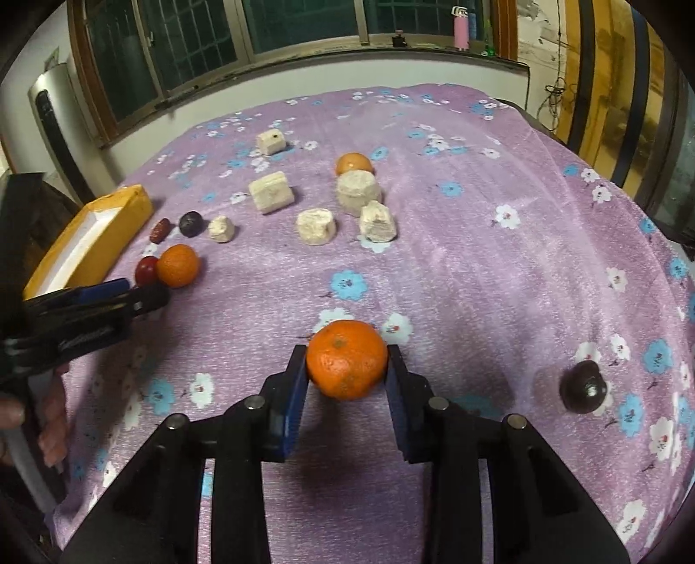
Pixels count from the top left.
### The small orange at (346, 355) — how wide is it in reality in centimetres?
3.2

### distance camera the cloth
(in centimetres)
14.4

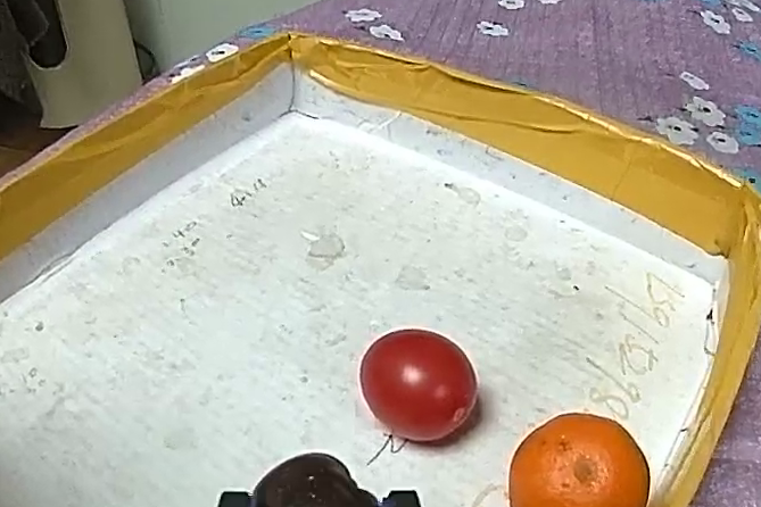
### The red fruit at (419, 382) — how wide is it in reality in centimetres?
3.1

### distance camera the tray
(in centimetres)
23.1

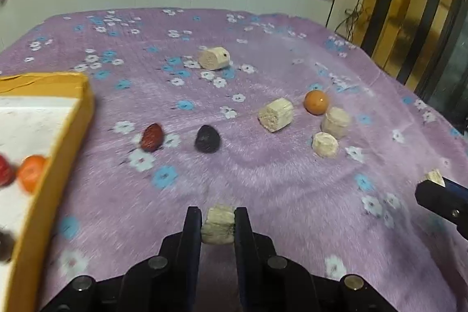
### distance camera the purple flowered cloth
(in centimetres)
19.6

